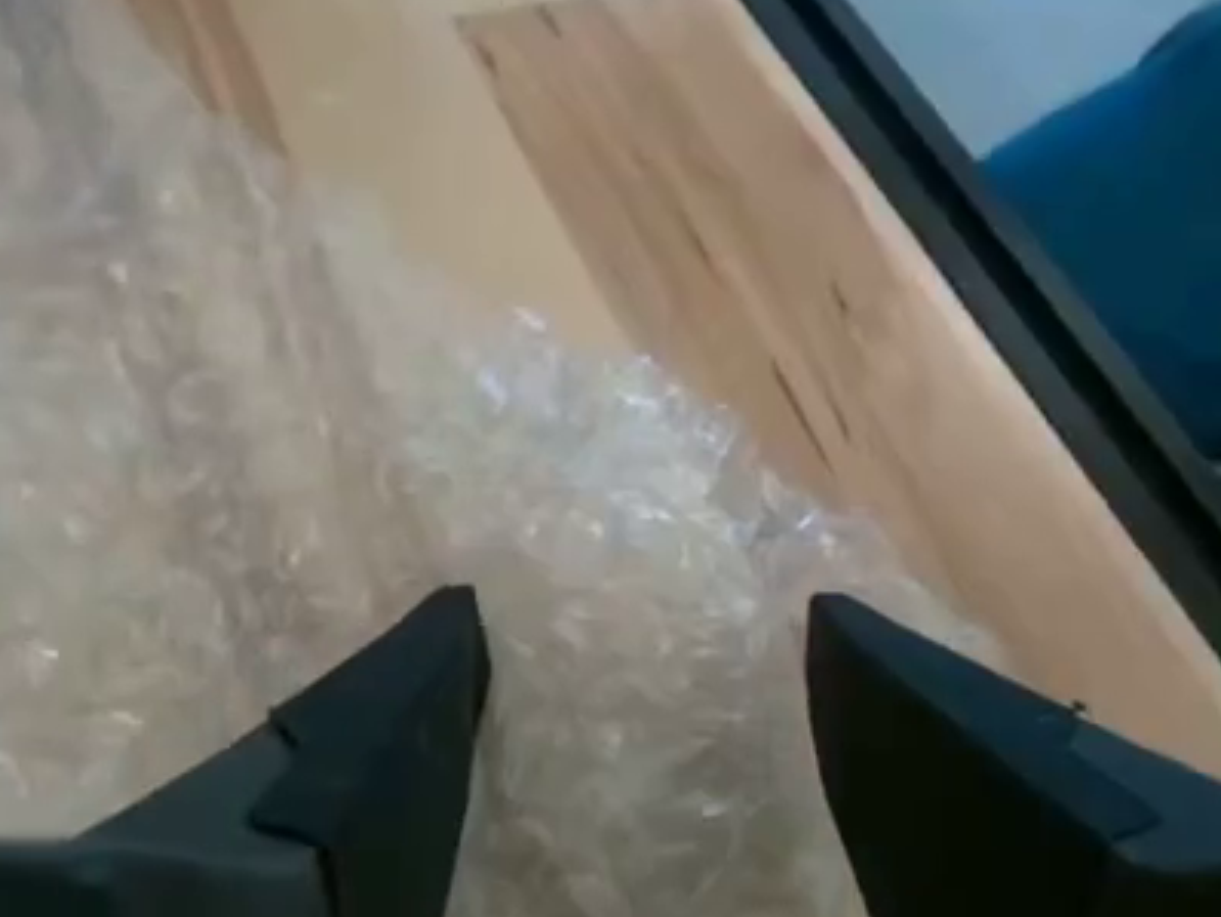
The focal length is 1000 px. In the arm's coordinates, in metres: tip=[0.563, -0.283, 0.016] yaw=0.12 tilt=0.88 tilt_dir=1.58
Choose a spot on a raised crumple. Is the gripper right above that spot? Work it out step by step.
Raised crumple: at (596, 498)
Going straight down, the gripper lands at: (636, 669)
Error right in the picture ≈ -0.004 m
Error up in the picture ≈ 0.022 m
Picture right, in the arm's axes = (cos(yaw), sin(yaw)) = (cos(0.12), sin(0.12)) = (0.993, 0.120)
Picture up, in the arm's axes = (-sin(yaw), cos(yaw)) = (-0.120, 0.993)
Move = error right × picture right + error up × picture up = -0.004 × (0.993, 0.120) + 0.022 × (-0.120, 0.993) = (-0.007, 0.021) m
New position = tip + move = (0.563, -0.283) + (-0.007, 0.021) = (0.556, -0.262) m
Length of the move = √((-0.007)² + 0.021²) = 0.022 m
Lined up (within 0.02 m)? 0.022 ≥ 0.02, so no
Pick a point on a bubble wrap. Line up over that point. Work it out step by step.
Bubble wrap: at (612, 578)
Going straight down, the gripper lands at: (636, 669)
Error right in the picture ≈ -0.003 m
Error up in the picture ≈ 0.011 m
Picture right, in the arm's axes = (cos(yaw), sin(yaw)) = (cos(0.12), sin(0.12)) = (0.993, 0.120)
Picture up, in the arm's axes = (-sin(yaw), cos(yaw)) = (-0.120, 0.993)
Move = error right × picture right + error up × picture up = -0.003 × (0.993, 0.120) + 0.011 × (-0.120, 0.993) = (-0.004, 0.011) m
New position = tip + move = (0.563, -0.283) + (-0.004, 0.011) = (0.559, -0.272) m
Length of the move = √((-0.004)² + 0.011²) = 0.012 m
Lined up to begin with (within 0.02 m)? 0.012 < 0.02, so yes
